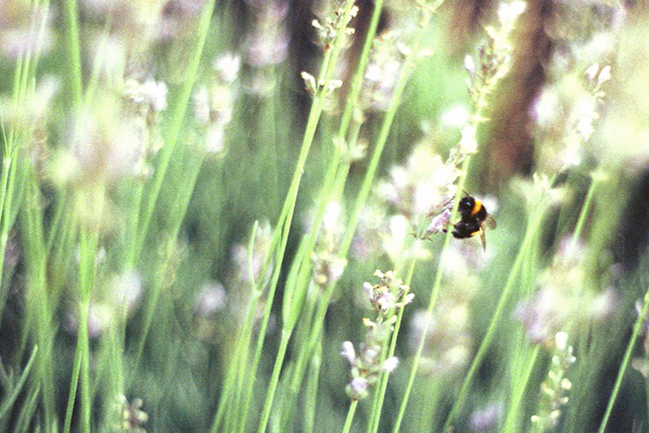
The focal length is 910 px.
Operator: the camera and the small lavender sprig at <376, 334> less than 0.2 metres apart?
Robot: No.
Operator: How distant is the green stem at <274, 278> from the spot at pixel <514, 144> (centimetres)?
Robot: 14.0 centimetres.
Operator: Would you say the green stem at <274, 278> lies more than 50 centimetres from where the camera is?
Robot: No.
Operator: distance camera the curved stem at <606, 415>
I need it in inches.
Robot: 12.5 inches.
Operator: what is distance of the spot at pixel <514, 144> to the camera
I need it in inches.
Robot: 15.4 inches.
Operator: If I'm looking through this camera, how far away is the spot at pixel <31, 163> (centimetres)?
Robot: 31.2 centimetres.
